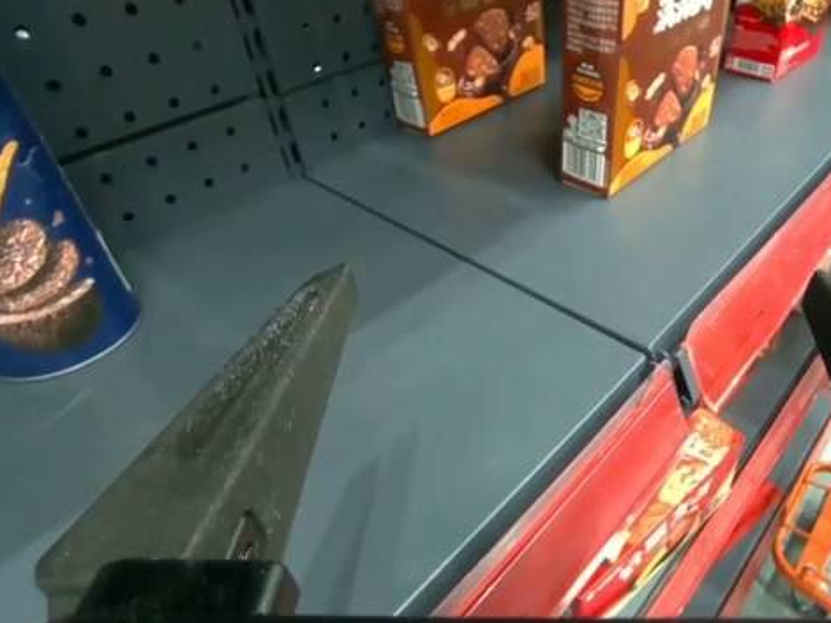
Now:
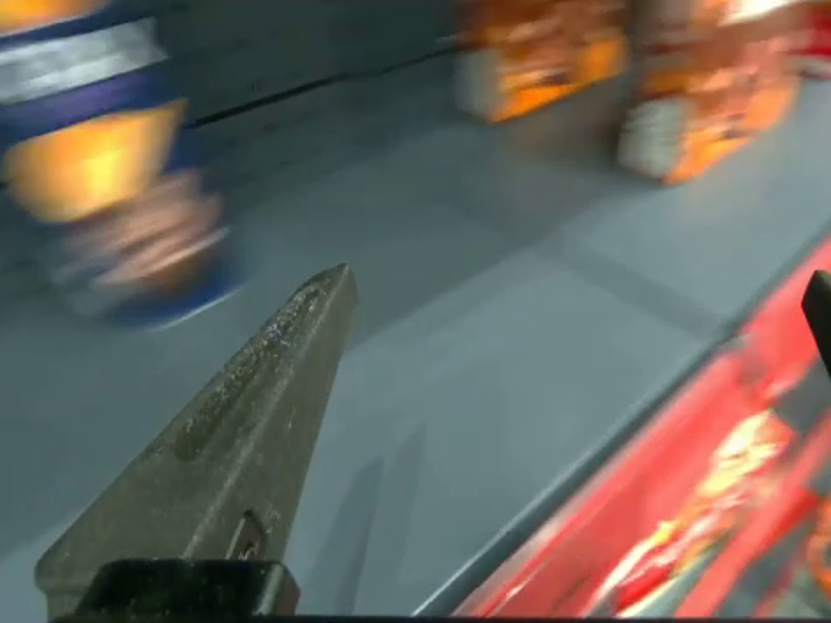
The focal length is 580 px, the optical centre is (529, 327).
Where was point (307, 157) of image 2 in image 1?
[224, 181]
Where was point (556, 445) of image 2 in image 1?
[488, 484]
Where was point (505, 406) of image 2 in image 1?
[433, 444]
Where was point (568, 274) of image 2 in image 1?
[502, 294]
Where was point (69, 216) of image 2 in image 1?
out of view
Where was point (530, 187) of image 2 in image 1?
[462, 203]
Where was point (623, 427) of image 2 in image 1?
[559, 459]
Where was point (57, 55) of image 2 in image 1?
out of view
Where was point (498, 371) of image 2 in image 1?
[426, 405]
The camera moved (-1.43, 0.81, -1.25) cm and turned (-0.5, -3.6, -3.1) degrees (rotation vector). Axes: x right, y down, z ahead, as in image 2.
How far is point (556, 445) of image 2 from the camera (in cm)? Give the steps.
In image 1: (488, 484)
Lens distortion: small
With the camera's turn undone = (488, 484) rotated by (0.5, 3.6, 3.1) degrees = (516, 477)
Parallax in x = 516 - 556 = -40 px
Pixels from centre = 516 - 529 = -13 px
Depth = (focal length · move right - pixels from centre · move ahead) / parallax = (580 · (-1.43) - (-13) · (-1.25)) / (-40) = (-829.4 - 16.25) / (-40) = -845.65 / (-40) = 21.1 cm
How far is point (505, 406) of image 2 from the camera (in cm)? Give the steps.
In image 1: (433, 444)
Lens distortion: small
With the camera's turn undone = (433, 444) rotated by (0.5, 3.6, 3.1) degrees = (464, 433)
Parallax in x = 464 - 505 = -41 px
Pixels from centre = 464 - 529 = -65 px
Depth = (focal length · move right - pixels from centre · move ahead) / parallax = (580 · (-1.43) - (-65) · (-1.25)) / (-41) = (-829.4 - 81.25) / (-41) = -910.65 / (-41) = 22.2 cm
